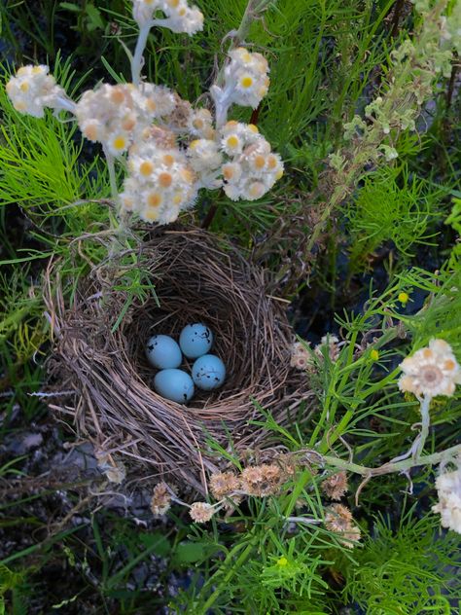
Prompt: Teleop here, how wide is the blue egg @ [174, 385] so I can set the jaws? Measure in centimetres. Leave out the unit.
Response: 1.8

Prompt: What's the depth to the flower cluster @ [122, 113]? Measure in centimetres. Leave out the unit.
Response: 39.7

Prompt: Where along the depth axis is the blue egg @ [174, 385], counting from the camera? Measure in centimetres. Leave out the unit.
Response: 59.6

